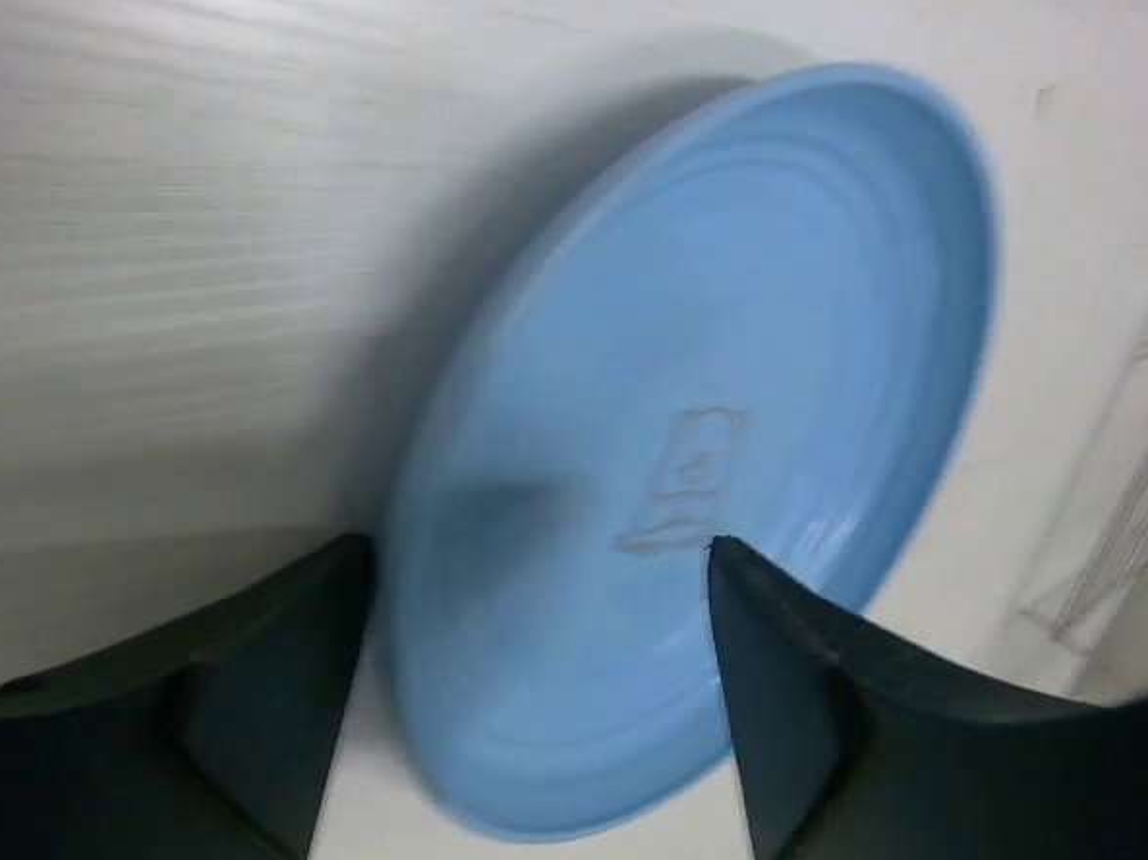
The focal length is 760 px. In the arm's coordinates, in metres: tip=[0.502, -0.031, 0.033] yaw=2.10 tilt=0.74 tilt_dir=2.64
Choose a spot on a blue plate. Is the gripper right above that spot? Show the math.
Blue plate: at (731, 420)
Spot straight below the gripper: (485, 512)
Error right in the image ≈ 0.079 m
Error up in the image ≈ -0.002 m
Image right, in the arm's axes = (cos(yaw), sin(yaw)) = (cos(2.10), sin(2.10)) = (-0.505, 0.863)
Image up, in the arm's axes = (-sin(yaw), cos(yaw)) = (-0.863, -0.505)
Move = error right × image right + error up × image up = 0.079 × (-0.505, 0.863) + (-0.002) × (-0.863, -0.505) = (-0.038, 0.069) m
New position = tip + move = (0.502, -0.031) + (-0.038, 0.069) = (0.464, 0.038) m
Length of the move = √((-0.038)² + 0.069²) = 0.079 m
Lined up (within 0.02 m)? 0.079 ≥ 0.02, so no
